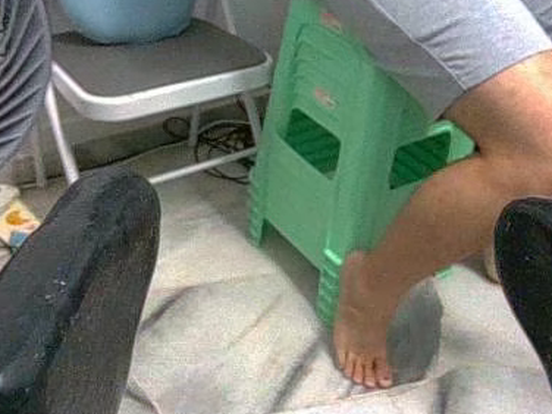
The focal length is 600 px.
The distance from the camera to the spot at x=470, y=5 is 685 mm.
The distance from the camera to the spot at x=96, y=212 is 82 mm.
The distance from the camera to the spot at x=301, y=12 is 952 mm.
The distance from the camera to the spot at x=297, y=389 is 992 mm.
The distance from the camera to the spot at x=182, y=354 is 1029 mm.
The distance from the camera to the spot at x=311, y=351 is 1051 mm.
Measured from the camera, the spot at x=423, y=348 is 1045 mm away.
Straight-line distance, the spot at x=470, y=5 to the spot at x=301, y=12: 335 mm.
